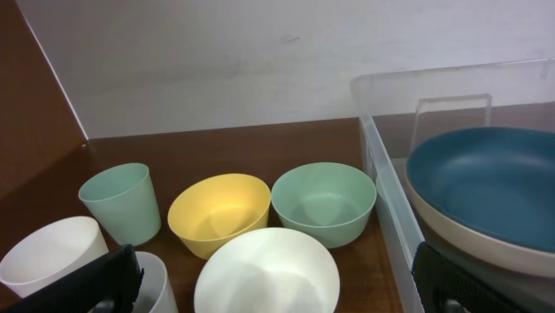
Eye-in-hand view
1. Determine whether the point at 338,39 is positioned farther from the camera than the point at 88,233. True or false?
true
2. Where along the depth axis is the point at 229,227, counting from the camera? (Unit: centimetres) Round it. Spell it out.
thirty-six centimetres
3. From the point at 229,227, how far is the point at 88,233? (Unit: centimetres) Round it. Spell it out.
fifteen centimetres
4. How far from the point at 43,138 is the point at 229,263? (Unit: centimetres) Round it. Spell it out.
fifty-seven centimetres
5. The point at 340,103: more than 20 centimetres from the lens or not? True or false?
true
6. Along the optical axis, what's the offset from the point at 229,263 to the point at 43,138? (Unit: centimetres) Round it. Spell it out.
thirty-three centimetres
